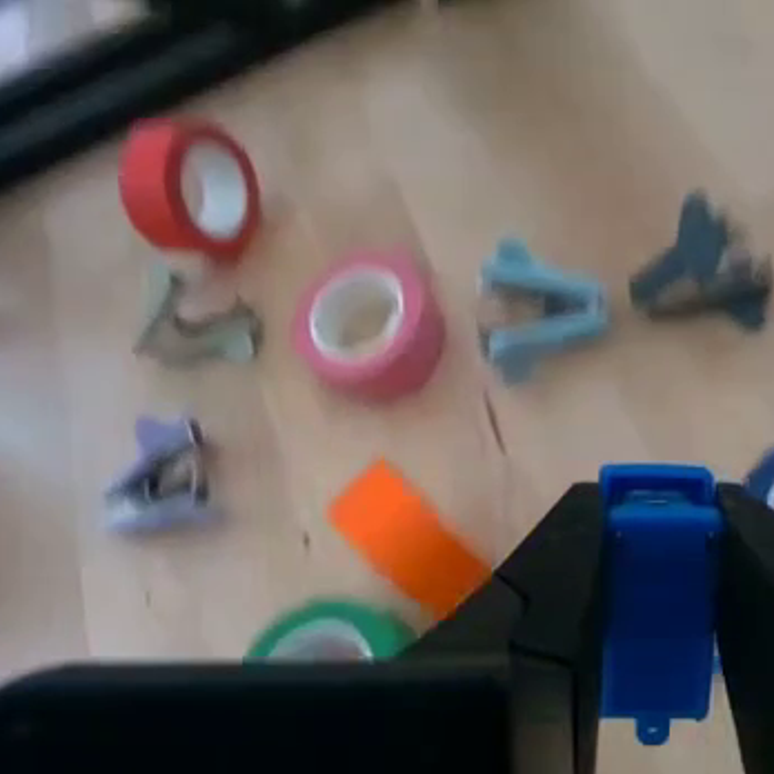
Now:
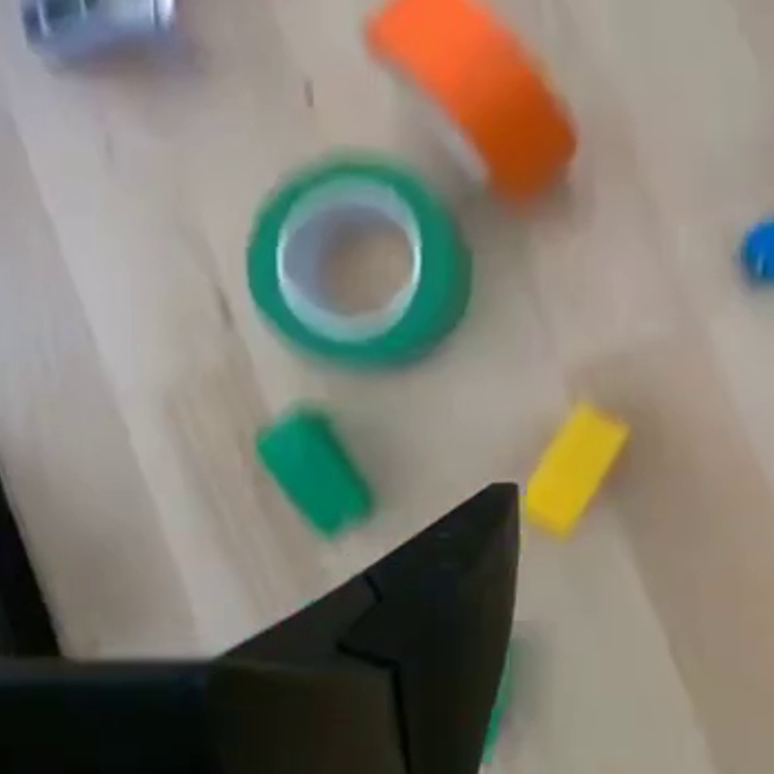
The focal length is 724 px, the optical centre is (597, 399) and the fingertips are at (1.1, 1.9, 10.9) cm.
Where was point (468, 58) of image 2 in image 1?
[399, 528]
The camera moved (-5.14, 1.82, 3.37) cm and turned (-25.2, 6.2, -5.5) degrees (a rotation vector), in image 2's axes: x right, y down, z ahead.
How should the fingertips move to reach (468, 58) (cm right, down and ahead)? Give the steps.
Same point in image 1: (399, 528)
Lens distortion: small
With the camera's turn undone = (399, 528) rotated by (25.2, -6.2, 5.5) degrees = (308, 177)
Parallax in x = 308 - 468 = -160 px
Pixels from centre = 308 - 597 = -289 px
Depth = (focal length * move right - pixels from centre * move ahead) / parallax = (724 * (-5.14) - (-289) * 3.37) / (-160) = (-3721.36 - (-973.93)) / (-160) = -2747.43 / (-160) = 17.2 cm
Right of the camera = (x - centre x) * depth / focal length = (468 - 597) * 17.2 / 724 = -3.1 cm
Down from the camera = (y - centre y) * depth / focal length = (58 - 399) * 17.2 / 724 = -8.1 cm
From the fingertips = (right, down, depth) - fingertips = (-3.1, -8.1, 17.2) - (1.1, 1.9, 10.9) = (-4.2, -10.0, 6.3) cm
Between the fingers? no
